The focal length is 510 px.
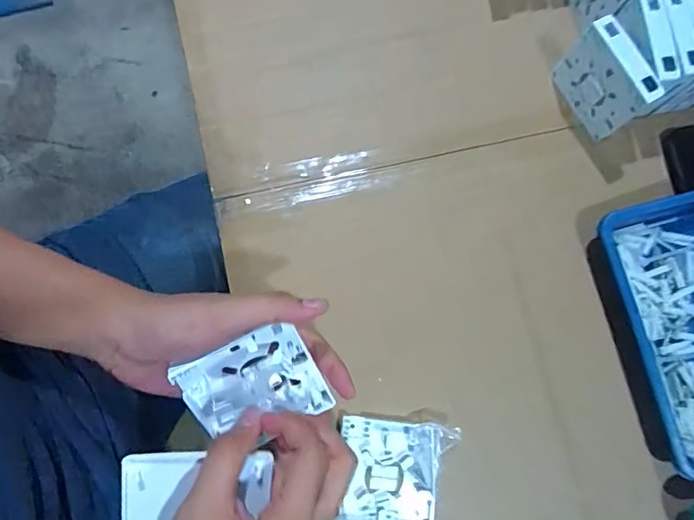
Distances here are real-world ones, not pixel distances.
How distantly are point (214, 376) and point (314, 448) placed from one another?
0.09m

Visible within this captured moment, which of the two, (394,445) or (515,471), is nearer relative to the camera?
(394,445)

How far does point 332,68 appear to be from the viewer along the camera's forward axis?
0.53 metres

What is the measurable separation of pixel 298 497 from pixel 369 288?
0.25m

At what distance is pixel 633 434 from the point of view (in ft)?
1.55

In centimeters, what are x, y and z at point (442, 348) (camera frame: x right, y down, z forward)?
(9.7, 9.1, 51.8)

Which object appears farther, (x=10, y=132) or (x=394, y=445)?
(x=10, y=132)

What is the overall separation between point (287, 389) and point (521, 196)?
11.68 inches

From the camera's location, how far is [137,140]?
51.01 inches

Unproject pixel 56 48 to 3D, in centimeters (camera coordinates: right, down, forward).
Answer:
(-73.5, -53.6, 127.8)

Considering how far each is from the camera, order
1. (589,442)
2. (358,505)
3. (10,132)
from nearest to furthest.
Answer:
(358,505)
(589,442)
(10,132)

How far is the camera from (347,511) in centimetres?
43.1

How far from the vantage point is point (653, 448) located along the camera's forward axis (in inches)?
18.13

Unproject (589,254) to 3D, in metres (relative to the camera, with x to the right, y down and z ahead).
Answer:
(0.235, -0.005, 0.494)

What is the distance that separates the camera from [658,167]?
50.9cm

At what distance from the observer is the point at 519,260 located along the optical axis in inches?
19.86

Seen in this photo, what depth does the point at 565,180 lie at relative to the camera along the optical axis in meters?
0.50

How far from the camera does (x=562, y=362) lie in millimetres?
502

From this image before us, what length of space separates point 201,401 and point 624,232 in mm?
403

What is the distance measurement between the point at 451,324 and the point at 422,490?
161 millimetres

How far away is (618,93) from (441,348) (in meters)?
0.29

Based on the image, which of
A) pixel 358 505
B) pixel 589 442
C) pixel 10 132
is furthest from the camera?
pixel 10 132

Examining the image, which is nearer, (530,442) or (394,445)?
(394,445)
